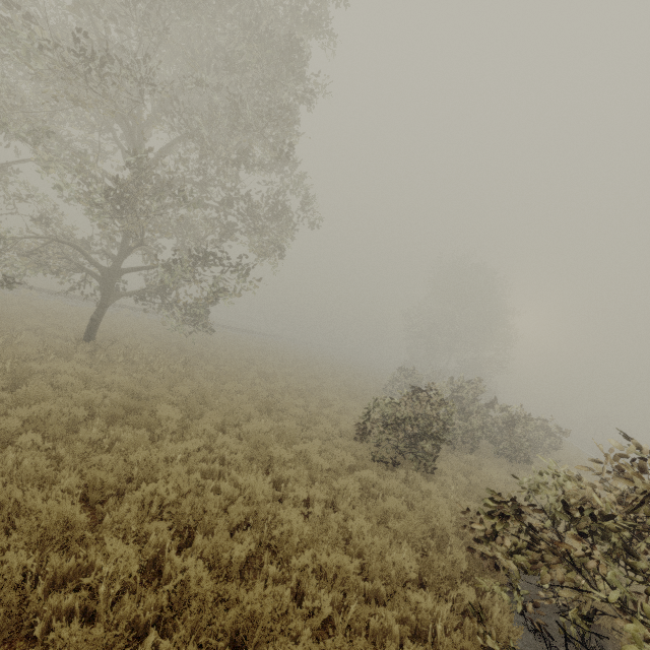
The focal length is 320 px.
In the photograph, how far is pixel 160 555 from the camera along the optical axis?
456cm

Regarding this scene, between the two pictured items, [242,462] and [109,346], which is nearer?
[242,462]

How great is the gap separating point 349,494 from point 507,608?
3.35m

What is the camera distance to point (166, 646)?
3379 mm

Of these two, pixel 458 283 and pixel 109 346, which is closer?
pixel 109 346

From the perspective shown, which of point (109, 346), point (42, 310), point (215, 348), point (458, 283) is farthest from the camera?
point (458, 283)

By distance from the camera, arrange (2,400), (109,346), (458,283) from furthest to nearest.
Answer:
(458,283)
(109,346)
(2,400)

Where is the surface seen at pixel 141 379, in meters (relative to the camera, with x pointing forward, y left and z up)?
(12.10, 6.83, -2.02)

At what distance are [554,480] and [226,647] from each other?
5458 millimetres

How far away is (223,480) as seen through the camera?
6.77m

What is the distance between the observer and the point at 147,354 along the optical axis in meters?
14.6

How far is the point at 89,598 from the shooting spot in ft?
12.4

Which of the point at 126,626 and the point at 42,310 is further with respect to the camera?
the point at 42,310

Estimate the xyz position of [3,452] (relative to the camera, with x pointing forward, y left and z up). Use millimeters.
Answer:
(5730, 5668, -2247)

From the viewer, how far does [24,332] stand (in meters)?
13.2

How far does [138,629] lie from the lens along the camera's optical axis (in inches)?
142

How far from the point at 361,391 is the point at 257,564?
699 inches

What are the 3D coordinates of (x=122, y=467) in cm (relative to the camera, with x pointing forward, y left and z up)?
(602, 375, -264)

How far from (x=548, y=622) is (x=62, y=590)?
25.1 feet

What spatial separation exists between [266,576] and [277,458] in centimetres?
336
